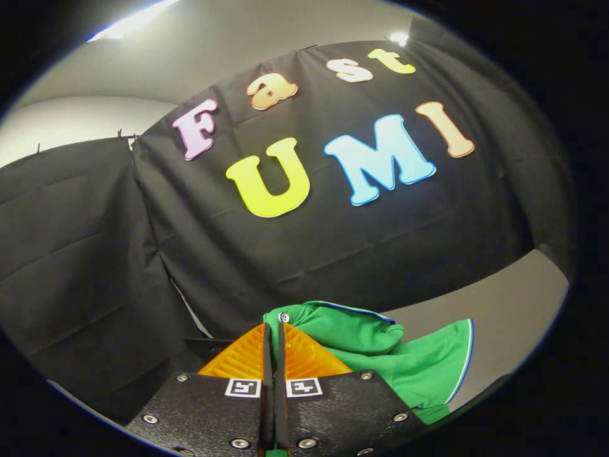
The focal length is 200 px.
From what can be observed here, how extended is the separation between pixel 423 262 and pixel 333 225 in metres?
0.403

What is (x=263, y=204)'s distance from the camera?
0.786m

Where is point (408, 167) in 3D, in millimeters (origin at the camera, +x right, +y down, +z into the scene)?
(397, -256, 659)

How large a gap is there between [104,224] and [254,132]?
2.705 ft

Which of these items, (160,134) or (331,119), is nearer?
(331,119)

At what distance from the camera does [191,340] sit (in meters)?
0.366

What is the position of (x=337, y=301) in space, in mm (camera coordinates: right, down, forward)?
(138, 334, 766)

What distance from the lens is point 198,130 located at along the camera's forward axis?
2.498ft

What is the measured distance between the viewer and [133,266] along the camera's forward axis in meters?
0.634

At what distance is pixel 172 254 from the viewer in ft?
2.534

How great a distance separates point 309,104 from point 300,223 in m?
0.574

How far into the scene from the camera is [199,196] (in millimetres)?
774

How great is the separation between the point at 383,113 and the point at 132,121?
1748mm

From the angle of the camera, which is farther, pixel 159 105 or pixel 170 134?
pixel 159 105

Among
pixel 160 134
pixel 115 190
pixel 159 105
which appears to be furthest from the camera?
pixel 159 105

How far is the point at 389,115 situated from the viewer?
2.075 ft

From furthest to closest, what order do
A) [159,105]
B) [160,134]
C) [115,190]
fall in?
[159,105] > [160,134] > [115,190]

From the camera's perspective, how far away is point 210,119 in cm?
75.2

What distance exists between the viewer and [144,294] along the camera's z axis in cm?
62.4

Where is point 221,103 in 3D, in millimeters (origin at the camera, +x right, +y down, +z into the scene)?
(-369, -697, 738)

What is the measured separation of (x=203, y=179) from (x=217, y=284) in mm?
529

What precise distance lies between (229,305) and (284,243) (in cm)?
40.3

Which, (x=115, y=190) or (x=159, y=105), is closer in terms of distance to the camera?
(x=115, y=190)
